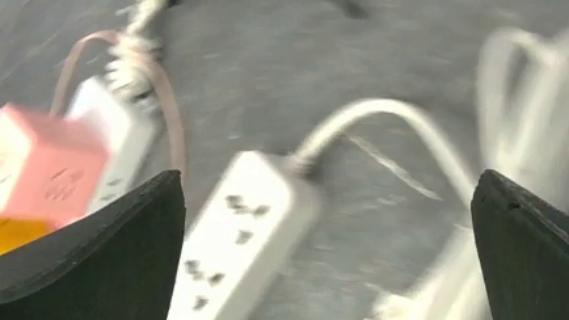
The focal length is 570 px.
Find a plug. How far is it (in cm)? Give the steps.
Location: (41, 160)
Edges: (25, 218), (51, 116)
Span in pixels = sqrt((51 - 25)^2 + (218 - 116)^2) = 105 px
Actual span ≈ 7.2 cm
Depth = focal length * actual span / span in pixels = 570 * 7.2 / 105 = 39.1 cm
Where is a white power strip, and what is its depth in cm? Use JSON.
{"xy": [261, 207], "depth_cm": 31.5}
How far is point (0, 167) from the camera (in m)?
0.38
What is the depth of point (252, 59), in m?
0.39
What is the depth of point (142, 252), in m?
0.12
